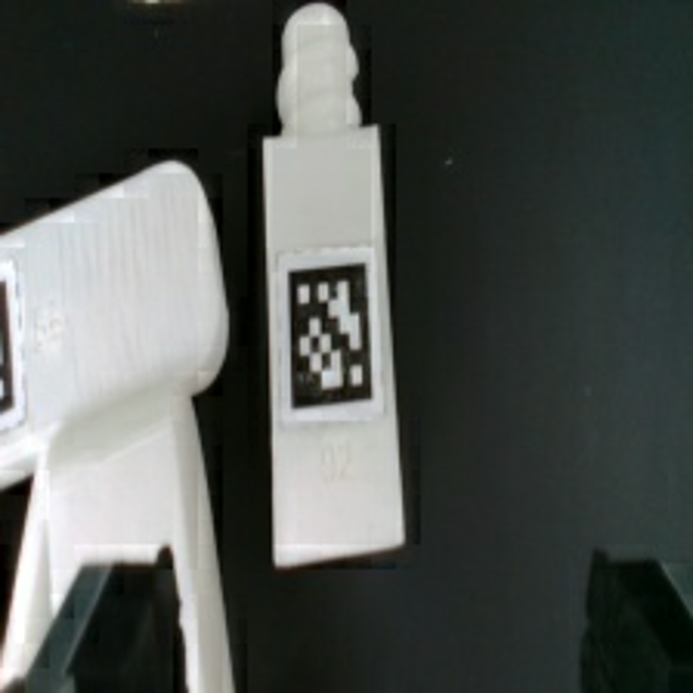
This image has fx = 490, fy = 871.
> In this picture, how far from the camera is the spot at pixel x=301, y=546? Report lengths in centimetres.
Approximately 11.4 cm
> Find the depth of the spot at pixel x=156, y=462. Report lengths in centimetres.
Approximately 11.6 cm
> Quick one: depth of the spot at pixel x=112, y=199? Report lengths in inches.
Approximately 5.3 in
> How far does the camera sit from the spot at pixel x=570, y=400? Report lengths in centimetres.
Approximately 15.2 cm
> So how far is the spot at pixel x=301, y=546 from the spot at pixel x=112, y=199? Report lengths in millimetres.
Approximately 75 mm
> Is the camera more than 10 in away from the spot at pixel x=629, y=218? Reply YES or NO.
NO
